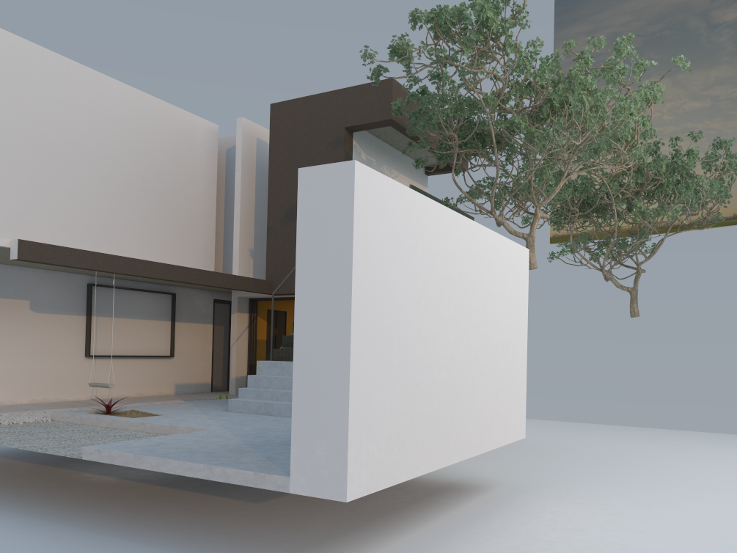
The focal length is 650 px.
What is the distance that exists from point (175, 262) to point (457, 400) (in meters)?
8.67

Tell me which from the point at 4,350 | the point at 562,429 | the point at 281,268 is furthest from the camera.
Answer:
the point at 562,429

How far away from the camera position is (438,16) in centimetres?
802

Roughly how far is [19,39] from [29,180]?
2.18 m

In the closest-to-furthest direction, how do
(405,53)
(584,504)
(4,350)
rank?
(584,504) → (405,53) → (4,350)

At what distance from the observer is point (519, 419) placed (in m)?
7.72

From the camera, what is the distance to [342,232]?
4.56 meters

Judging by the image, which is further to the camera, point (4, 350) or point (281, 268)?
point (281, 268)

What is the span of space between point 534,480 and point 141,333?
306 inches

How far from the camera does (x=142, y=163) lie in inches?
496

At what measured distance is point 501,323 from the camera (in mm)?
7216

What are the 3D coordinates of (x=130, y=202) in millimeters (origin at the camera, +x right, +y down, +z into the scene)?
(-4438, -1364, 12293)

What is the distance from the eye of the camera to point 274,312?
14560 mm

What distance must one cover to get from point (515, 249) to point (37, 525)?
5777 millimetres

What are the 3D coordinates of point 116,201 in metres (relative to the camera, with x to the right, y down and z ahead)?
(-4.60, -1.36, 12.01)

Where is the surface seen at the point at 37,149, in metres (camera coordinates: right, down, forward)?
(-5.36, -2.03, 10.74)

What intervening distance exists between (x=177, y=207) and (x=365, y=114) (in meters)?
4.30

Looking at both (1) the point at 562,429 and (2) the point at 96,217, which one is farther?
(1) the point at 562,429

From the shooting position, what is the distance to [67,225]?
11104 millimetres

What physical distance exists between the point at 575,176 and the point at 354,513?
18193 mm

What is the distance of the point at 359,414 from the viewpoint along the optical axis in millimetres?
4497

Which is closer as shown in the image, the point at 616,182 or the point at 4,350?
the point at 4,350

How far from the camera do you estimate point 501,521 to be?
6306 mm
